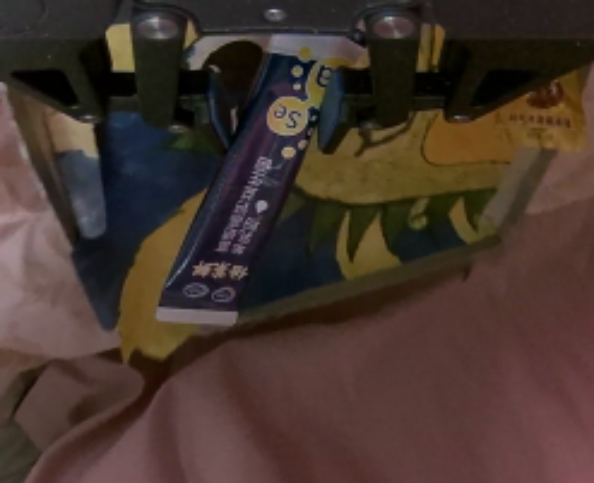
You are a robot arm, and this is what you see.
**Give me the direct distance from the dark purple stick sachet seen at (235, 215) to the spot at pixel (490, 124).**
9.3 inches

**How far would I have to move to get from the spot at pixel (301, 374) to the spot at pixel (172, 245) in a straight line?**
7.5 inches

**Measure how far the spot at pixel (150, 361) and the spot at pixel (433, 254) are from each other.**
11.0 inches

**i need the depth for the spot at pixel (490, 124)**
11.1 inches

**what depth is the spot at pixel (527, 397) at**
16.4 inches

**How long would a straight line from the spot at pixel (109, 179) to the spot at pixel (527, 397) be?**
19.8 inches

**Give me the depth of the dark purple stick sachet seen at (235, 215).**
5.8 inches

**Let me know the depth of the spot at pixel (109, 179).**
7.7 inches

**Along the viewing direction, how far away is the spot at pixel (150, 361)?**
13.7 inches

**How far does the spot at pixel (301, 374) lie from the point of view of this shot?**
14.5 inches

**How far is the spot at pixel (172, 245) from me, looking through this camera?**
9.9 inches

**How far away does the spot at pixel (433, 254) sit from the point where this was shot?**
14.0 inches

